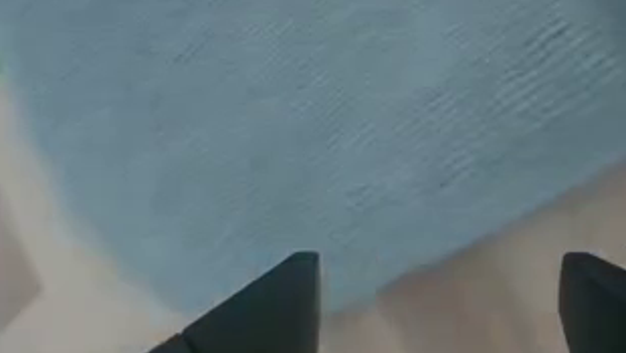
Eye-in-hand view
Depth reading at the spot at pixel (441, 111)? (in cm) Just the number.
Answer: 15.4
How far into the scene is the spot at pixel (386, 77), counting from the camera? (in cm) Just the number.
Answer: 15.9
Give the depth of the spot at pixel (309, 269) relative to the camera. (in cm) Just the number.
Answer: 9.8
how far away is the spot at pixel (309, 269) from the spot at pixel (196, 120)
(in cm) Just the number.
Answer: 9.6
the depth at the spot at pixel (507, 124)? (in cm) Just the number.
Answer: 14.6
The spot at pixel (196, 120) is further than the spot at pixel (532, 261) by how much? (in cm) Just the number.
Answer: 3.5
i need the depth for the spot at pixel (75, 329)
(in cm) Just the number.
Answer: 25.7
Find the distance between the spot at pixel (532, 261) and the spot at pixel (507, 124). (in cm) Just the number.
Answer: 3.3
